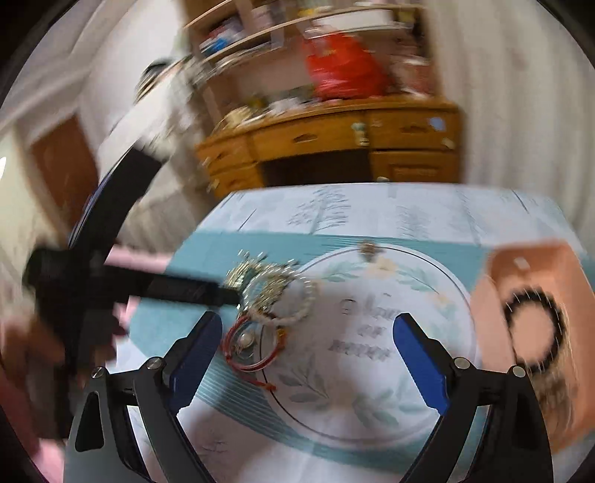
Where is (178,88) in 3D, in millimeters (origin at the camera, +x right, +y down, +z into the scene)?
(-709, -914, 855)

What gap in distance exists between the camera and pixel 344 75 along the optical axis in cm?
70.2

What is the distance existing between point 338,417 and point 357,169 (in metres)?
0.875

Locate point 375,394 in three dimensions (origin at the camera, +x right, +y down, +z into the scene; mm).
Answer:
(50, 102, 138)

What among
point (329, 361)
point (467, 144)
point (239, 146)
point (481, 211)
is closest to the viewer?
point (329, 361)

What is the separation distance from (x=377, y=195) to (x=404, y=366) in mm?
248

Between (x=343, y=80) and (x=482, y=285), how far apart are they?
3.084 ft

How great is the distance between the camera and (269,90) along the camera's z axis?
1.141 m

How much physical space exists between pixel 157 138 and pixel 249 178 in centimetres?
66.3

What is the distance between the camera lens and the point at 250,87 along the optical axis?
1.142m

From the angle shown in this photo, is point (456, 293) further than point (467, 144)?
No

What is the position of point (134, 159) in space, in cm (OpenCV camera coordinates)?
(-10.6, -5.9, 10.1)

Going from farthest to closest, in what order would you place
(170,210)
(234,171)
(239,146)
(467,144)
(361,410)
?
(170,210) > (234,171) > (239,146) > (467,144) > (361,410)

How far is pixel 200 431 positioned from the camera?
13.6 cm

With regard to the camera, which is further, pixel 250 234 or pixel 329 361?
pixel 250 234

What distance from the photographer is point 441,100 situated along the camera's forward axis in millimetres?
602

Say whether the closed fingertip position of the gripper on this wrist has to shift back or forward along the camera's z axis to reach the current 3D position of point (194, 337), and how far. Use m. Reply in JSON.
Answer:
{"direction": "back", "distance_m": 0.045}

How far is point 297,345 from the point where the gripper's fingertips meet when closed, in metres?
0.070

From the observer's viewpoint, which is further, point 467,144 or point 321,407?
point 467,144

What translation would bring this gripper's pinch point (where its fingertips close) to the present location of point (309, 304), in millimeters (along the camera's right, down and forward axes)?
(2, 11, 84)

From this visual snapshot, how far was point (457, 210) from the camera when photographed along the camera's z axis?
254mm

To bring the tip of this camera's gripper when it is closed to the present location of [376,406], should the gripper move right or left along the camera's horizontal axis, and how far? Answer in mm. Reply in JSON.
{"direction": "right", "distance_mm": 49}

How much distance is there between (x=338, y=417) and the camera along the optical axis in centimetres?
13.2

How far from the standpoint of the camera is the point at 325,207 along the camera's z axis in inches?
12.93

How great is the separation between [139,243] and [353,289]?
2.013 metres

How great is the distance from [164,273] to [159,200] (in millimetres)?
1383

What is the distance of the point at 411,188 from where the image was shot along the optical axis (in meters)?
0.315
